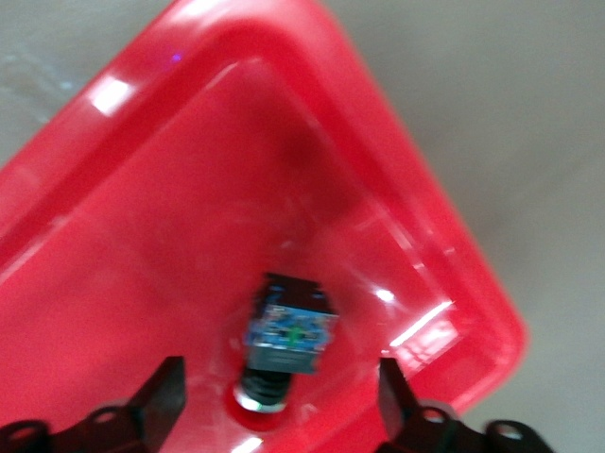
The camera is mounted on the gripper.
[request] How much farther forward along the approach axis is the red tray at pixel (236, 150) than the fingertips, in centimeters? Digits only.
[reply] 0.9
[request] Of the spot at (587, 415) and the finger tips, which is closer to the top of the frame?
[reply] the finger tips
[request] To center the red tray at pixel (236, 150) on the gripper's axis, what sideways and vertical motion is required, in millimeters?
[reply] left 21, up 98
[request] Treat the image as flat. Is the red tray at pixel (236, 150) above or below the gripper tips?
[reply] above
